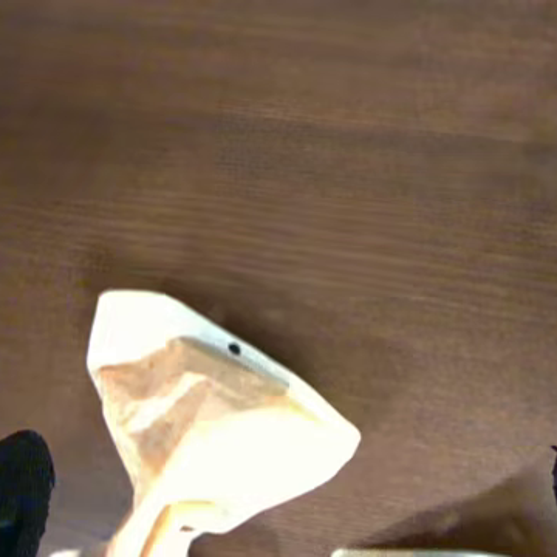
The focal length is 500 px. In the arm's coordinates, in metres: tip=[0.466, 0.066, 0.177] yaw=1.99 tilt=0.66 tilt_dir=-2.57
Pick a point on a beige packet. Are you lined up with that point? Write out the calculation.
Beige packet: at (232, 440)
Going straight down, the gripper lands at: (352, 407)
Gap right in the picture ≈ -0.054 m
Gap up in the picture ≈ -0.013 m
Picture right, in the arm's axes = (cos(yaw), sin(yaw)) = (cos(1.99), sin(1.99)) = (-0.407, 0.913)
Picture up, in the arm's axes = (-sin(yaw), cos(yaw)) = (-0.913, -0.407)
Move = gap right × picture right + gap up × picture up = -0.054 × (-0.407, 0.913) + (-0.013) × (-0.913, -0.407) = (0.034, -0.044) m
Goal = tip + move = (0.466, 0.066) + (0.034, -0.044) = (0.500, 0.022) m
Length of the move = √(0.034² + (-0.044)²) = 0.056 m
Lined up (within 0.02 m)? 0.056 ≥ 0.02, so no
